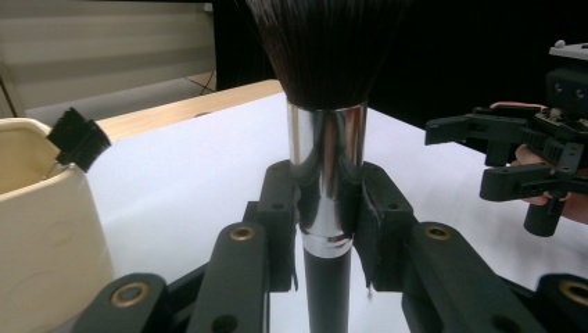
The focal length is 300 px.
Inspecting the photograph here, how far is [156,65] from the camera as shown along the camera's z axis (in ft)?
5.049

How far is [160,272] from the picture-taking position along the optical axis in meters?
0.233

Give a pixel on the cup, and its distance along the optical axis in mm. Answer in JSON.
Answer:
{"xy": [42, 222], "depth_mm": 148}

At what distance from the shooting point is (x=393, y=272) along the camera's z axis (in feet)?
0.252

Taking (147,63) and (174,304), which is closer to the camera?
(174,304)

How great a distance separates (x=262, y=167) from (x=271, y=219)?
0.296 meters

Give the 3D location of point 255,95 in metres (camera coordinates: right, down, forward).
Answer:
(-0.076, -0.142, 0.595)

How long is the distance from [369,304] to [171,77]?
5.569ft

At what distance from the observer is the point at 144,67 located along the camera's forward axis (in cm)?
149.9

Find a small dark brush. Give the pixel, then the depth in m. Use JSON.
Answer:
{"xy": [79, 138], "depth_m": 0.143}

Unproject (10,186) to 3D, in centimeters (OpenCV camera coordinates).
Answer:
(-18.6, 1.3, 19.5)

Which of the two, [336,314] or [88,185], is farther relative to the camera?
[88,185]

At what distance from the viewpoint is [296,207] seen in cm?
8.7

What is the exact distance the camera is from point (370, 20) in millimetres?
57

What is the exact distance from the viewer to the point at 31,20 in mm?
1082

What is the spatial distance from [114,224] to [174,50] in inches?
61.23

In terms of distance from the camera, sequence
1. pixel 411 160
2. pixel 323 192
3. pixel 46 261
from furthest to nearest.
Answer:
pixel 411 160, pixel 46 261, pixel 323 192

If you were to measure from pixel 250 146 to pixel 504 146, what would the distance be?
283 mm

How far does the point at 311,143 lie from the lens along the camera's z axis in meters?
0.077
